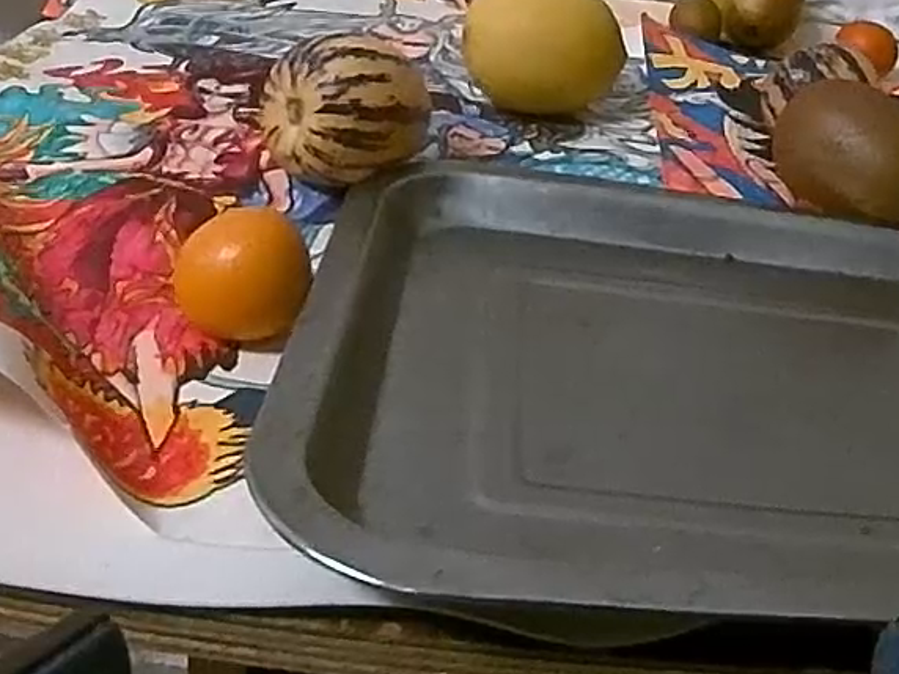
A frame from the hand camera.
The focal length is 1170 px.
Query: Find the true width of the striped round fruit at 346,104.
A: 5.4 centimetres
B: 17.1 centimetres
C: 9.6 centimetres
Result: A
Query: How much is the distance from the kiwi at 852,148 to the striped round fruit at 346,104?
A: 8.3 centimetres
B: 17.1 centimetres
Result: B
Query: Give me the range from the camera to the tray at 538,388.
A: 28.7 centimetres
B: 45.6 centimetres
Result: A
